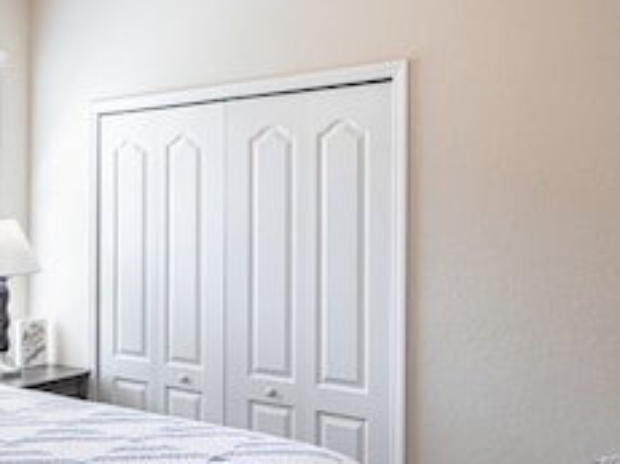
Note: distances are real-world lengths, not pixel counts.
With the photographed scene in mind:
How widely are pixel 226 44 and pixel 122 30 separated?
2.01 ft

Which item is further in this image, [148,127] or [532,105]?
[148,127]

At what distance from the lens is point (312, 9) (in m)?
3.29

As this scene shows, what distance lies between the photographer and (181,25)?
355 centimetres

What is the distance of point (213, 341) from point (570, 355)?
4.64ft

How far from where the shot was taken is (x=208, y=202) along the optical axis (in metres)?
3.50

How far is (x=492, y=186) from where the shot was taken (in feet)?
9.88

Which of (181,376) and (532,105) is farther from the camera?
(181,376)

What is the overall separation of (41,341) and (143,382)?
57 cm

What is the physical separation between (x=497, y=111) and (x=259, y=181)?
38.2 inches

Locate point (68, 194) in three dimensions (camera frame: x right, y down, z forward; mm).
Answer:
(-1273, -199, 3828)

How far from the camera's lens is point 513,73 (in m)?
2.98

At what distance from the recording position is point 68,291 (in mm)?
3828

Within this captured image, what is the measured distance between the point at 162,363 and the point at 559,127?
1.93m

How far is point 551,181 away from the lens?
9.59 feet

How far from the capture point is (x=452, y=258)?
10.1 feet

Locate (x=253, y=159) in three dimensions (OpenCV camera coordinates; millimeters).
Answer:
(-272, -319, 3392)

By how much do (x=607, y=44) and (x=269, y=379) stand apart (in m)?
1.76

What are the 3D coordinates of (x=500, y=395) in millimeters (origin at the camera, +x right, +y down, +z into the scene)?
(623, 580, 2989)

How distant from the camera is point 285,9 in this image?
3.34 m
